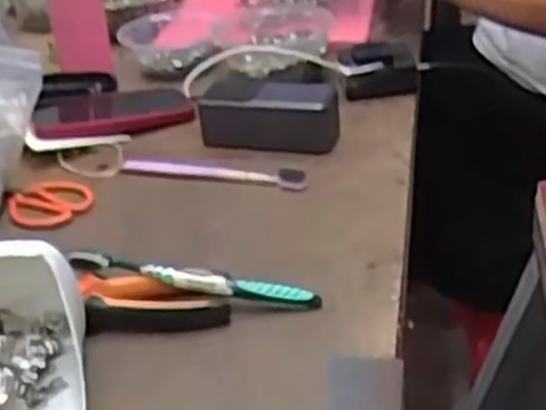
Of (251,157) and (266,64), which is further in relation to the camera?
(266,64)

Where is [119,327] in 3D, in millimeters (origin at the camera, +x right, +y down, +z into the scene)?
(-106, 85, 607)

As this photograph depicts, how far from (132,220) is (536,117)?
0.554 meters

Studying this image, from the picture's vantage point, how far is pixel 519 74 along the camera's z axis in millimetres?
1174

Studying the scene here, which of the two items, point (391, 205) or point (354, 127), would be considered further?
point (354, 127)

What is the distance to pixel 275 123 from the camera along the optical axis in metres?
0.835

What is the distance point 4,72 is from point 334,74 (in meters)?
0.332

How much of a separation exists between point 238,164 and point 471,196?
404 mm

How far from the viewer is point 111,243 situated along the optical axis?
0.746m

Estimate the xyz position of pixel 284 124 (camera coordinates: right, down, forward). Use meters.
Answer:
(0.011, -0.076, 0.833)

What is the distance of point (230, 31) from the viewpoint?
1.027 metres

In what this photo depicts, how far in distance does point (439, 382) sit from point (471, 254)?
0.328m

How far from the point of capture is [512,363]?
2.893 ft

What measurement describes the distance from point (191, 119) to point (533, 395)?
470 millimetres

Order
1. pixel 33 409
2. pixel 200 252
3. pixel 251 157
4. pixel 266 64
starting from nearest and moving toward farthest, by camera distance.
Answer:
pixel 33 409 → pixel 200 252 → pixel 251 157 → pixel 266 64

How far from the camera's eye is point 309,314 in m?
0.608

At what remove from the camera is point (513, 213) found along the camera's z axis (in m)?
1.147

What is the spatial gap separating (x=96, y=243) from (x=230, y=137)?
0.582 ft

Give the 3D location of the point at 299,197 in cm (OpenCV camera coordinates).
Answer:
(2.3, -0.6, 75.2)

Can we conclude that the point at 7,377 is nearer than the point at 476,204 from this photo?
Yes

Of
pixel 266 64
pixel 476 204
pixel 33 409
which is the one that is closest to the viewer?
pixel 33 409

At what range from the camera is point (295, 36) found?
1043mm

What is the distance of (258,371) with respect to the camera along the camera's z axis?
1.864ft
